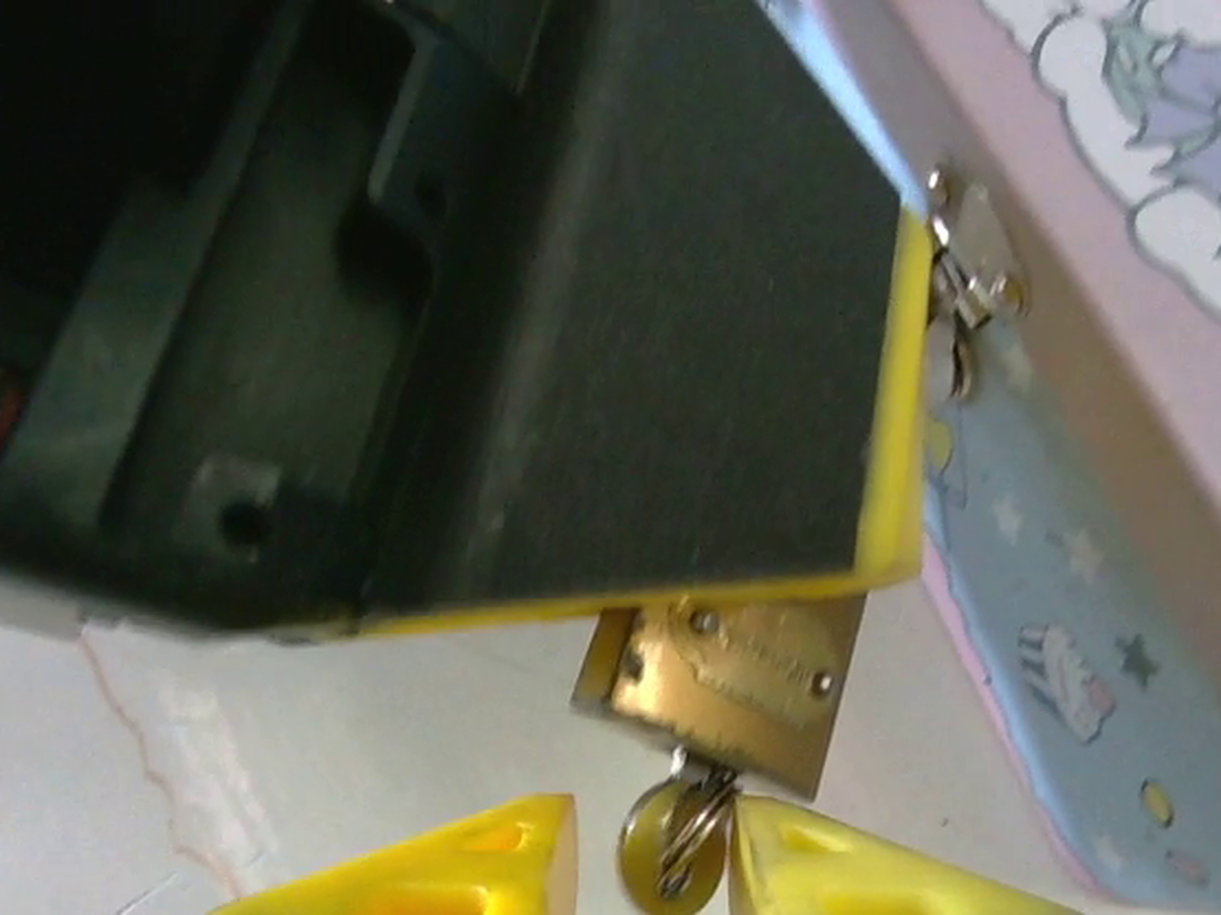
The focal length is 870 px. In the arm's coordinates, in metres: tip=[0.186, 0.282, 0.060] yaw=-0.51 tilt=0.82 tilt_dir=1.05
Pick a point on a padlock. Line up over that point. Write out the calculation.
Padlock: pixel (729, 671)
Where the gripper would land: (652, 837)
Gap right in the picture ≈ 0.007 m
Gap up in the picture ≈ 0.016 m
Picture right, in the arm's axes = (cos(yaw), sin(yaw)) = (cos(-0.51), sin(-0.51)) = (0.873, -0.488)
Picture up, in the arm's axes = (-sin(yaw), cos(yaw)) = (0.488, 0.873)
Move = gap right × picture right + gap up × picture up = 0.007 × (0.873, -0.488) + 0.016 × (0.488, 0.873) = (0.014, 0.011) m
New position = tip + move = (0.186, 0.282) + (0.014, 0.011) = (0.200, 0.293) m
Distance to move = √(0.014² + 0.011²) = 0.018 m
Lined up before the move (within 0.02 m)? 0.018 < 0.02, so yes
